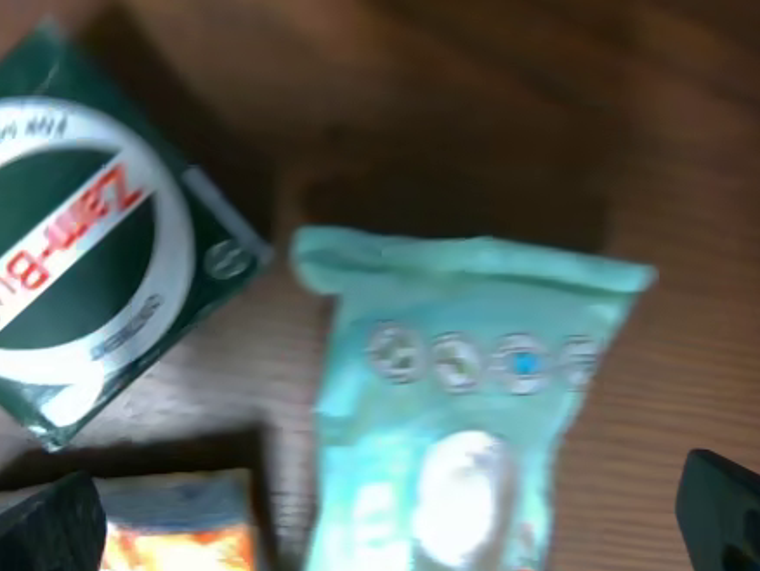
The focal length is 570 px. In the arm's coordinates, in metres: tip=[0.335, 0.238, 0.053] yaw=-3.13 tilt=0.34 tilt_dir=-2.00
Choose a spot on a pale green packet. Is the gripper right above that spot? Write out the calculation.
Pale green packet: at (460, 433)
Spot straight below the gripper: (353, 443)
Offset right in the picture ~ 0.025 m
Offset up in the picture ~ 0.002 m
Picture right, in the arm's axes = (cos(yaw), sin(yaw)) = (cos(-3.13), sin(-3.13)) = (-1.000, -0.012)
Picture up, in the arm's axes = (-sin(yaw), cos(yaw)) = (0.012, -1.000)
Move = offset right * picture right + offset up * picture up = 0.025 * (-1.000, -0.012) + 0.002 * (0.012, -1.000) = (-0.025, -0.002) m
Goal = tip + move = (0.335, 0.238) + (-0.025, -0.002) = (0.310, 0.236) m
Length of the move = sqrt((-0.025)**2 + (-0.002)**2) = 0.025 m
Lined up (within 0.02 m)? 0.025 >= 0.02, so no
